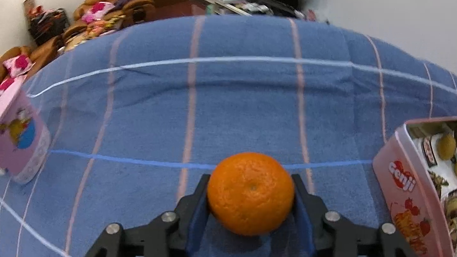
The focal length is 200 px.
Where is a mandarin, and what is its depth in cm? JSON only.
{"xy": [249, 191], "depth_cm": 8.9}
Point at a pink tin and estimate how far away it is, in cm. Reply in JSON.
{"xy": [404, 194], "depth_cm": 9.8}
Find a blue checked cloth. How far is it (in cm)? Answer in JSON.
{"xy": [139, 118], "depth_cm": 15.3}
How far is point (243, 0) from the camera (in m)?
1.559
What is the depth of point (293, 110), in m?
0.159
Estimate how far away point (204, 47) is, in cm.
15.7
